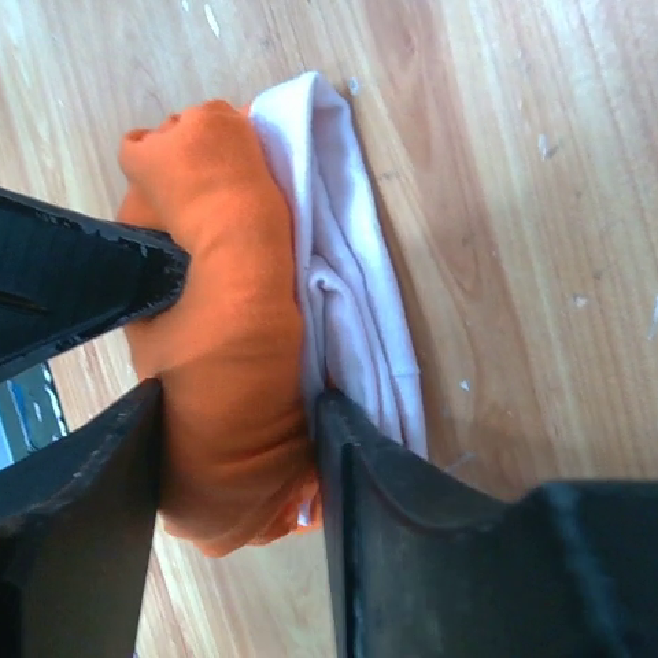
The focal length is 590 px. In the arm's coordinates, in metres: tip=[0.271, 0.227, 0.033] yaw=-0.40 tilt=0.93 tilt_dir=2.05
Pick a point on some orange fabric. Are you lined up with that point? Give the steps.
Orange fabric: at (220, 346)
Where the gripper would land, going straight down: (240, 396)
Gap right in the image: about 0.008 m (measured in the arm's xy plane; from this camera angle, the point appears left of the landing spot)
Gap up in the image: about 0.020 m
Image right, in the arm's axes = (cos(yaw), sin(yaw)) = (cos(-0.40), sin(-0.40)) = (0.921, -0.389)
Image up, in the arm's axes = (-sin(yaw), cos(yaw)) = (0.389, 0.921)
Move = gap right * image right + gap up * image up = 0.008 * (0.921, -0.389) + 0.020 * (0.389, 0.921) = (0.015, 0.015) m
Goal = tip + move = (0.271, 0.227) + (0.015, 0.015) = (0.286, 0.242) m
Length of the move = sqrt(0.015^2 + 0.015^2) = 0.021 m
Lined up (within 0.02 m)? 0.021 >= 0.02, so no
